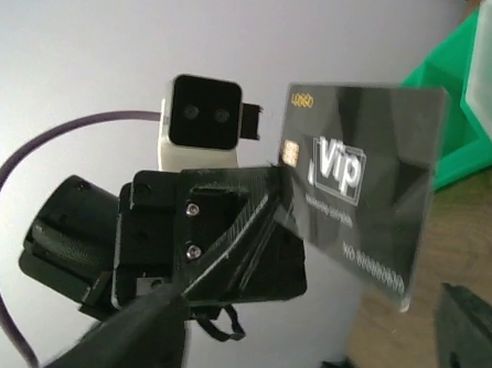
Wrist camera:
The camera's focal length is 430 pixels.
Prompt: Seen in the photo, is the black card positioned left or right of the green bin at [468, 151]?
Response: Left

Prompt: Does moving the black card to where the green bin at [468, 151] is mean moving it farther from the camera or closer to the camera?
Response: Farther

